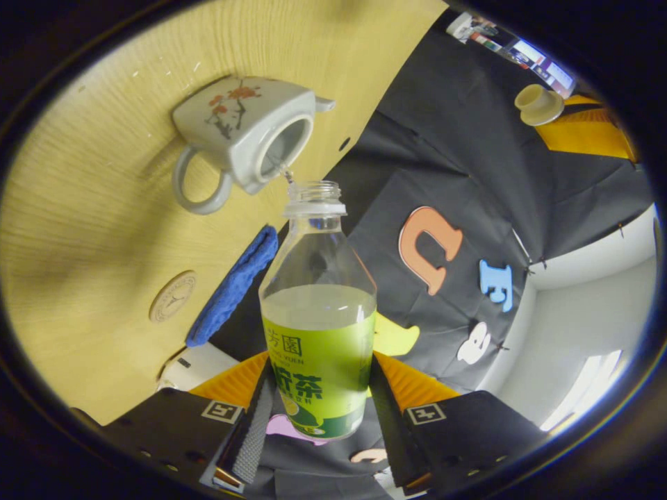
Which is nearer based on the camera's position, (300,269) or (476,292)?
(300,269)

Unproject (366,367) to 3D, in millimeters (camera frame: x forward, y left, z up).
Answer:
(103, -18, -71)

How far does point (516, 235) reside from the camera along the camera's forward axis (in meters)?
1.018

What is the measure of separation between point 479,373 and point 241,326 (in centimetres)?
133.6

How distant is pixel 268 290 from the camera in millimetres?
100

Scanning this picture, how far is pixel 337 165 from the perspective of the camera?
0.782 metres

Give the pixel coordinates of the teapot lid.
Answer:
[536, 104]

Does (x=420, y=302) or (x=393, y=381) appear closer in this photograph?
(x=393, y=381)

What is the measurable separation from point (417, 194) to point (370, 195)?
0.231 meters

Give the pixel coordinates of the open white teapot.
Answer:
[248, 132]

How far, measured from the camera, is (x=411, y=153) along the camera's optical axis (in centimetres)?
88.1

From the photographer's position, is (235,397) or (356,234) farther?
(356,234)

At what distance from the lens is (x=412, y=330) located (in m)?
0.777

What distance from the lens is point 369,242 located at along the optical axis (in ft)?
2.519

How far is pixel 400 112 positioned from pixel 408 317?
99.4 centimetres

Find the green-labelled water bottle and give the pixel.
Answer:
(319, 312)

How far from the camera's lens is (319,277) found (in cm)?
9.6

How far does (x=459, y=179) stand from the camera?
3.039 ft

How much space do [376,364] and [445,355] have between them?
0.987m

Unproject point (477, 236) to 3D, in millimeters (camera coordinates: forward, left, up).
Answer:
(966, -741, 84)

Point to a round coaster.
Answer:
(172, 296)
